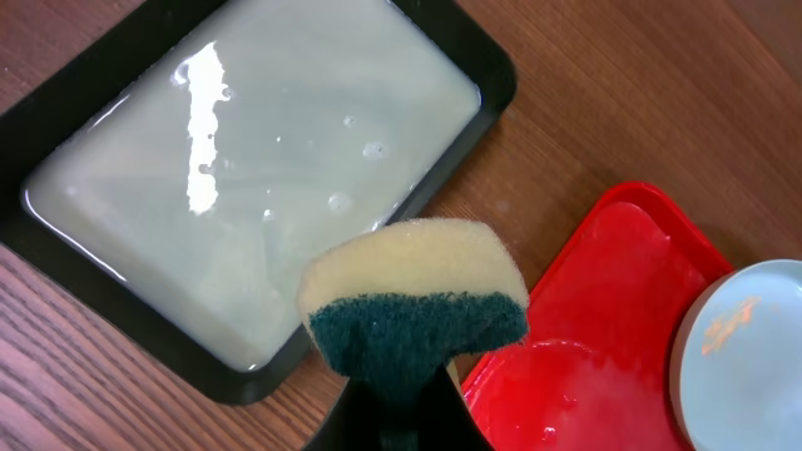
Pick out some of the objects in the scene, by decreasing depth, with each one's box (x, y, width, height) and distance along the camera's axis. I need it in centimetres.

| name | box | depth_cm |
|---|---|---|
| white bowl | [669, 261, 133, 190] | 33.4 |
| red plastic tray | [462, 183, 271, 268] | 30.4 |
| black rectangular tray | [0, 0, 516, 405] | 20.8 |

